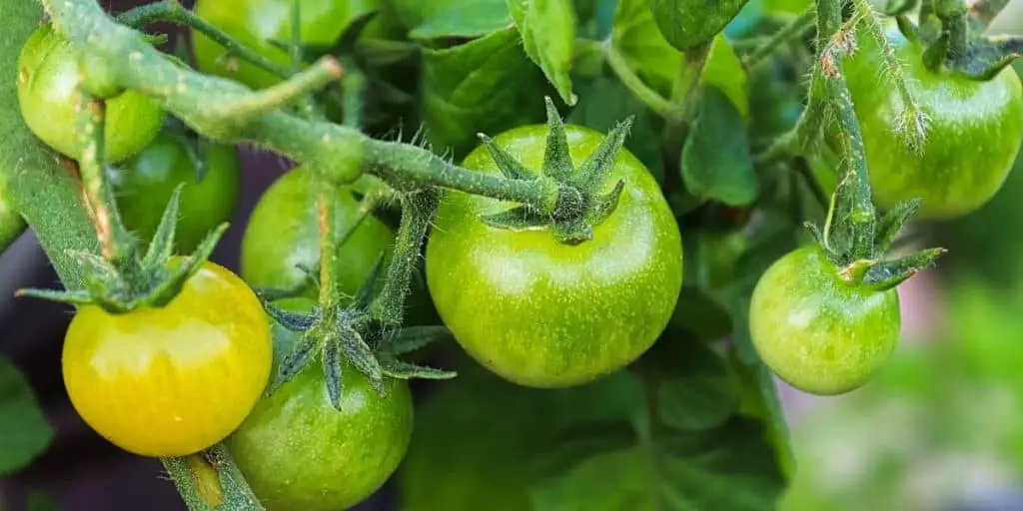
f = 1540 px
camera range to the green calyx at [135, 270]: 22.9 centimeters.
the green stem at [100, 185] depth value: 22.3 centimeters.
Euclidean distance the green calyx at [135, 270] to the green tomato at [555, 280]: 7.4 centimeters.
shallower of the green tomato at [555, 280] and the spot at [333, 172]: The spot at [333, 172].
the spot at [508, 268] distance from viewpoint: 26.8 centimeters.
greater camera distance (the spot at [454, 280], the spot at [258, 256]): The spot at [258, 256].
